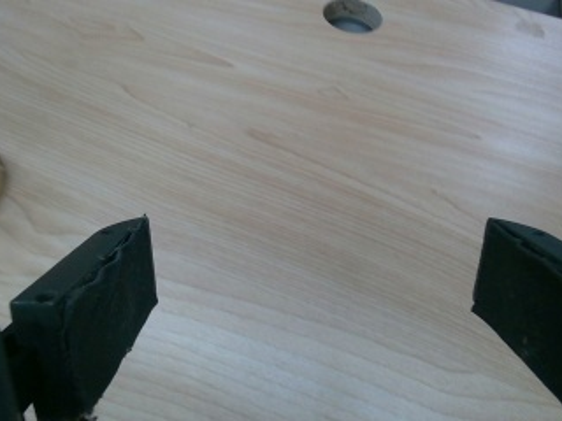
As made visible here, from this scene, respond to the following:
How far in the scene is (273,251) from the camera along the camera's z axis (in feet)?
0.647

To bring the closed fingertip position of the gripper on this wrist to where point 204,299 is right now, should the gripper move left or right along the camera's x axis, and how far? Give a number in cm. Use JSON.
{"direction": "left", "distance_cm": 4.5}

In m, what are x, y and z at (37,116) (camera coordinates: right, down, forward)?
(-0.149, -0.058, 0.233)

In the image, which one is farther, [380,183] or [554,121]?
[554,121]

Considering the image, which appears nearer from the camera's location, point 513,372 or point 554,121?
point 513,372

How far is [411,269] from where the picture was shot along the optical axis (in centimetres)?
19.8

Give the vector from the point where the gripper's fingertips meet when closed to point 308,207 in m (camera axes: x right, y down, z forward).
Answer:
(0.006, -0.008, 0.101)

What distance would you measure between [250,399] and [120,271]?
0.359 ft

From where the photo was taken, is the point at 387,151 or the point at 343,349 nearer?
the point at 343,349

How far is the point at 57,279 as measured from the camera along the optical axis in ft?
0.215

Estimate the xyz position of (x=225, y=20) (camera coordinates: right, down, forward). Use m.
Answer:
(-0.043, -0.149, 0.297)

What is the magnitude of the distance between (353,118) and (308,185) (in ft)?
0.212

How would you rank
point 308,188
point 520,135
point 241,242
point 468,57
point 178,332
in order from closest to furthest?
1. point 178,332
2. point 241,242
3. point 308,188
4. point 520,135
5. point 468,57

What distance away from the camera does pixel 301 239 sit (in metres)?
0.202

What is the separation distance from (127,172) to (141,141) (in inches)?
0.96

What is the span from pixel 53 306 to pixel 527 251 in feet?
0.281

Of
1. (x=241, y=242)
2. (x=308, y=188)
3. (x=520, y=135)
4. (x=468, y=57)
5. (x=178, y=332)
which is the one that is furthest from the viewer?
(x=468, y=57)

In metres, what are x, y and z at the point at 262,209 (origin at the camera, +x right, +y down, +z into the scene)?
(-0.010, 0.000, 0.210)

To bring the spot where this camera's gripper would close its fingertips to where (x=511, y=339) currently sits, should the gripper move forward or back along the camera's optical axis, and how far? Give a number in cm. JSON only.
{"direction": "back", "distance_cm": 3.2}

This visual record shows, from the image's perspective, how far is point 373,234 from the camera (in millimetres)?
207

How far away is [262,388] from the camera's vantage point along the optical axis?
0.534 ft

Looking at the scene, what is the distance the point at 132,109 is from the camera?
24.2 cm

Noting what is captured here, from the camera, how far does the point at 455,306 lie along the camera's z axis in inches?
7.45

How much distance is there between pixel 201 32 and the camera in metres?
0.287

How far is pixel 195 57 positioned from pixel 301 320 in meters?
0.200

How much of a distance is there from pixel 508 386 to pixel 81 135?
0.260 m

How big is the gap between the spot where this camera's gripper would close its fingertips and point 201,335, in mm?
90
